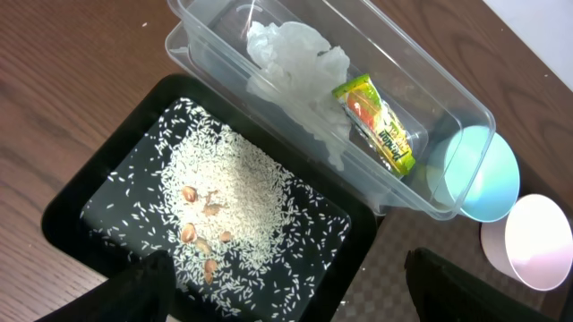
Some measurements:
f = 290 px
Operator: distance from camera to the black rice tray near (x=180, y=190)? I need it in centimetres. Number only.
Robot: 30.0
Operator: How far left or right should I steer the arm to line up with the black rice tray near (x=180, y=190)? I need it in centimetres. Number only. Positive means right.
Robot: -11.1
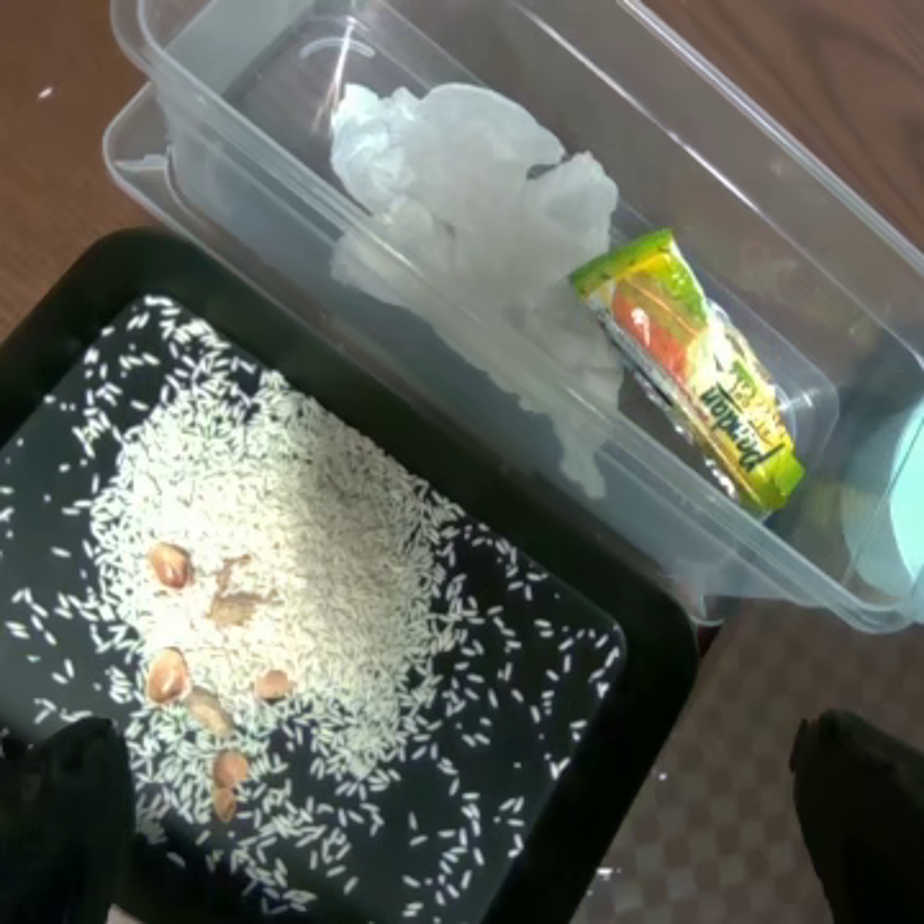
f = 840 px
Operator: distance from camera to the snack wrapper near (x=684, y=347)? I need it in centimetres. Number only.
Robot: 36.0
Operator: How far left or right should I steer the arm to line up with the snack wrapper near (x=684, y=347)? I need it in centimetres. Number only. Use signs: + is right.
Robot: 9.7
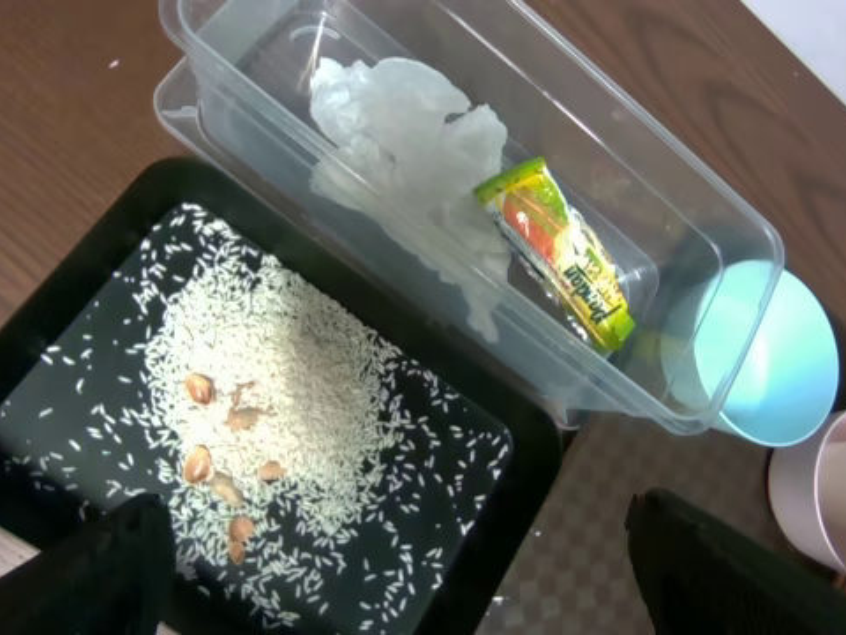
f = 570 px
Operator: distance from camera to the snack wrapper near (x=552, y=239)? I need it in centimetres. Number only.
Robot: 36.0
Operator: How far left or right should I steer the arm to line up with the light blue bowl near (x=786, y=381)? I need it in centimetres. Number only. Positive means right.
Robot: 27.3
